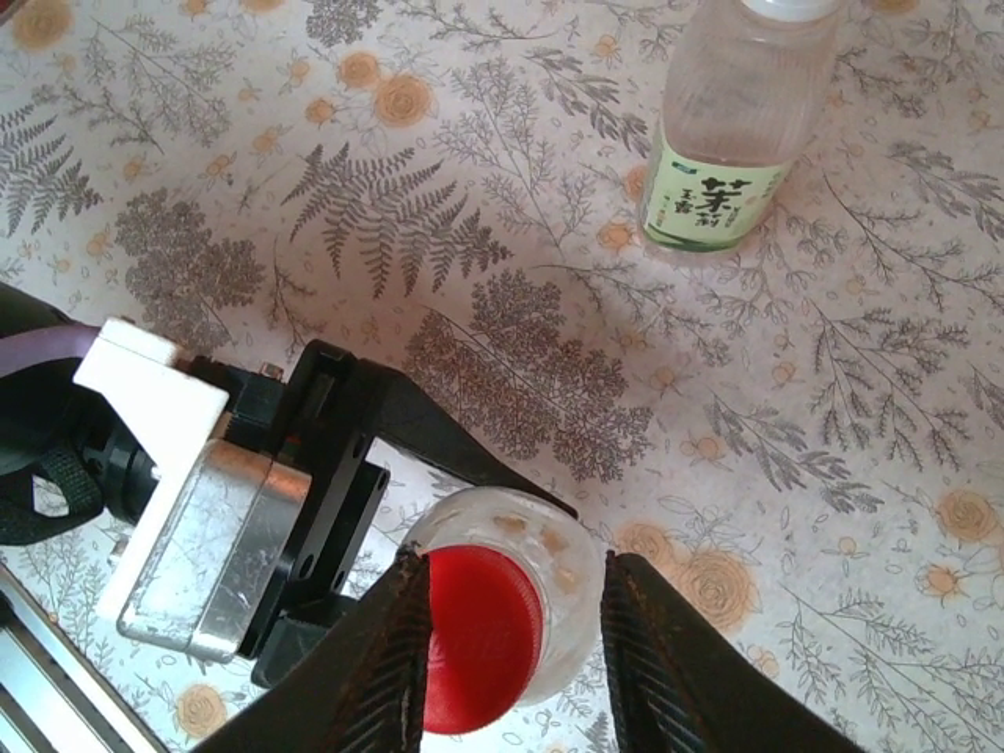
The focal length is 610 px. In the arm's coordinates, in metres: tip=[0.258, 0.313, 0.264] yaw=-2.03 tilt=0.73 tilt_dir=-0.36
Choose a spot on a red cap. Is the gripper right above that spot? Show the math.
Red cap: pixel (487, 636)
Where the gripper would land: (524, 579)
Gap right in the image ~ -0.007 m
Gap up in the image ~ -0.009 m
Image right, in the arm's axes = (cos(yaw), sin(yaw)) = (cos(-2.03), sin(-2.03)) = (-0.443, -0.896)
Image up, in the arm's axes = (-sin(yaw), cos(yaw)) = (0.896, -0.443)
Move = gap right * image right + gap up * image up = -0.007 * (-0.443, -0.896) + (-0.009) * (0.896, -0.443) = (-0.005, 0.010) m
Goal = tip + move = (0.258, 0.313) + (-0.005, 0.010) = (0.253, 0.323) m
Length of the move = sqrt((-0.005)**2 + 0.010**2) = 0.011 m
Lined up (within 0.02 m)? 0.011 < 0.02, so yes
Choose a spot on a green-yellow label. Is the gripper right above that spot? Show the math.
Green-yellow label: pixel (712, 198)
Where the gripper would land: (524, 579)
Gap right in the image ~ 0.081 m
Gap up in the image ~ 0.159 m
Image right, in the arm's axes = (cos(yaw), sin(yaw)) = (cos(-2.03), sin(-2.03)) = (-0.443, -0.896)
Image up, in the arm's axes = (-sin(yaw), cos(yaw)) = (0.896, -0.443)
Move = gap right * image right + gap up * image up = 0.081 * (-0.443, -0.896) + 0.159 * (0.896, -0.443) = (0.107, -0.143) m
Goal = tip + move = (0.258, 0.313) + (0.107, -0.143) = (0.365, 0.170) m
Length of the move = sqrt(0.107**2 + (-0.143)**2) = 0.179 m
Lined up (within 0.02 m)? 0.179 >= 0.02, so no
